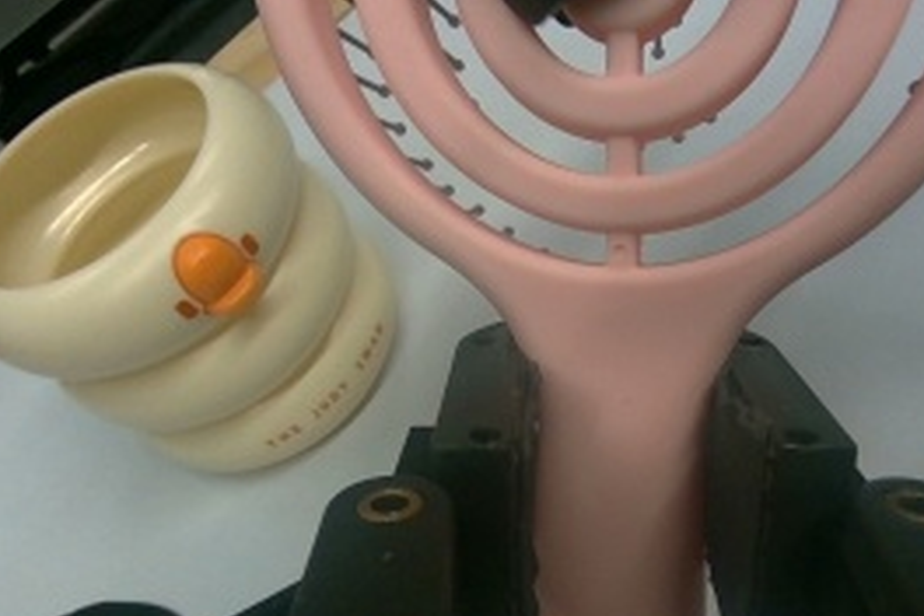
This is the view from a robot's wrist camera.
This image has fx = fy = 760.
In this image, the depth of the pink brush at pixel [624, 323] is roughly 8.9 cm.
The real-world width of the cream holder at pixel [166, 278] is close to 12.6 cm.
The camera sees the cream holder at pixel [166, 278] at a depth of 18.5 cm.
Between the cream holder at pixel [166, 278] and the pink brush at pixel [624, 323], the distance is 14.1 cm.
